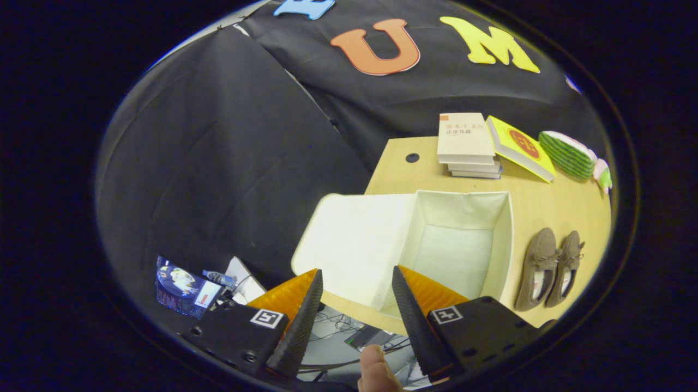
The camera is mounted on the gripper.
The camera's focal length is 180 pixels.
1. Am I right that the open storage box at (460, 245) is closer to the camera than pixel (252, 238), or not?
yep
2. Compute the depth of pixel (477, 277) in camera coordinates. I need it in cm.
Roughly 30.3 centimetres.
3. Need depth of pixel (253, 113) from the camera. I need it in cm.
Pixel (253, 113) sits about 58.5 centimetres away.
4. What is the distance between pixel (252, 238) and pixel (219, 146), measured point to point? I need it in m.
Close to 0.546 metres.
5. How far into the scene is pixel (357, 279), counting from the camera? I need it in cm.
39.4 centimetres.
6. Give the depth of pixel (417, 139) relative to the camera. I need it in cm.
74.0 centimetres, roughly.
